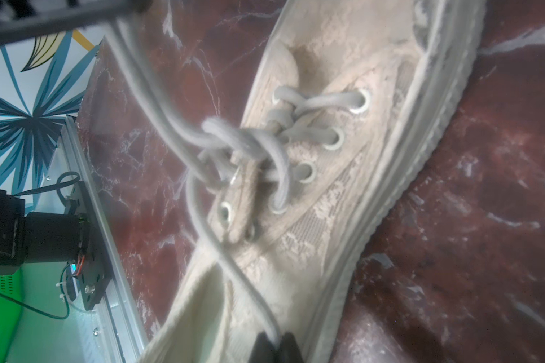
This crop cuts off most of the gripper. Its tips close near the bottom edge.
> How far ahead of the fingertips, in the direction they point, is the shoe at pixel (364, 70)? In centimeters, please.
It's 4.6 centimeters.
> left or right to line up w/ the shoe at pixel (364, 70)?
Right!
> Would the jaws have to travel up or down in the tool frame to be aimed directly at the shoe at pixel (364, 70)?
It's up.
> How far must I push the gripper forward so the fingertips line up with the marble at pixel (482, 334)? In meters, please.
Roughly 0.007 meters.
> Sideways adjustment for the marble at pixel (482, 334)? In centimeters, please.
From here, 8.7 centimeters to the right.
